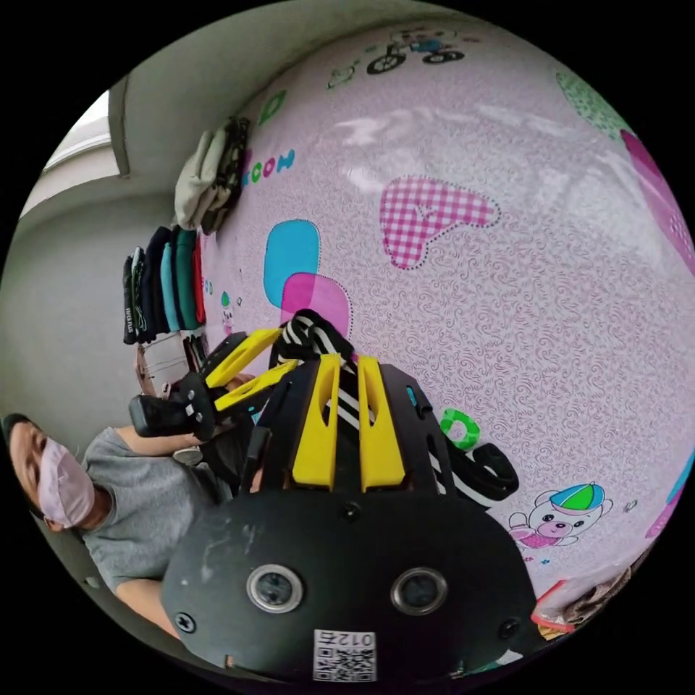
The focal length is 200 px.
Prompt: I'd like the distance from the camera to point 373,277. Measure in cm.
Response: About 19 cm

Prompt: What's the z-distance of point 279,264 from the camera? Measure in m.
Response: About 0.29 m

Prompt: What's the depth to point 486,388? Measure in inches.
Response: About 6 in

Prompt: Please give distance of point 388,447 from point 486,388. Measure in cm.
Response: About 13 cm

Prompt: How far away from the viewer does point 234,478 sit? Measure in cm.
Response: About 50 cm

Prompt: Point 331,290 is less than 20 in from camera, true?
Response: Yes

